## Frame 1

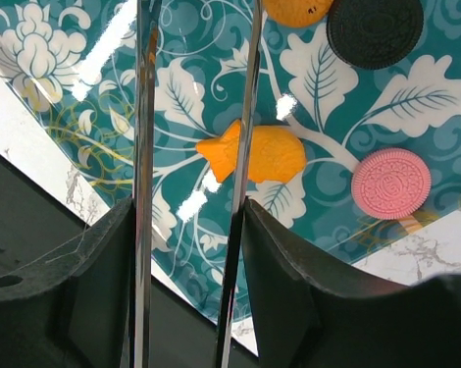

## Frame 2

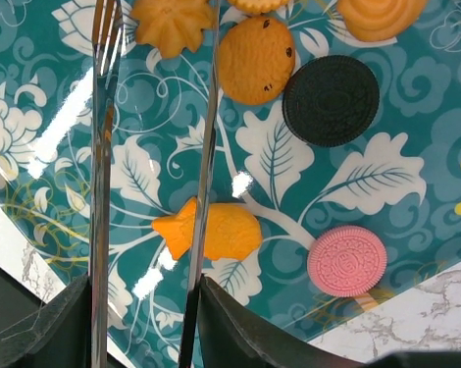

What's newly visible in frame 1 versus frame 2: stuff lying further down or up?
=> Down
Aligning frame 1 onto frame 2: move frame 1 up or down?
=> Down
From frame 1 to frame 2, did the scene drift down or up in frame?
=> Down
